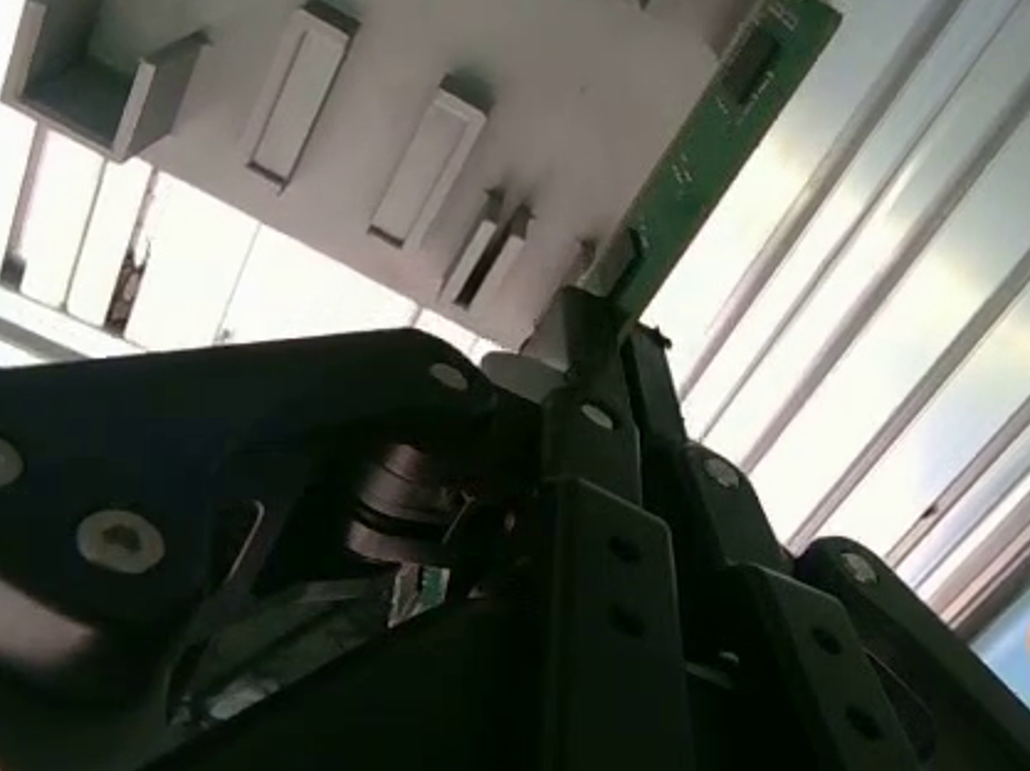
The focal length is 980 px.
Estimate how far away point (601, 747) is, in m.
0.071
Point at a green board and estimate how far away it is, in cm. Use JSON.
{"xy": [791, 28], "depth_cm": 15.1}
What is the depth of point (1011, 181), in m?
0.322
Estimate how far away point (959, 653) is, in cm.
11.5
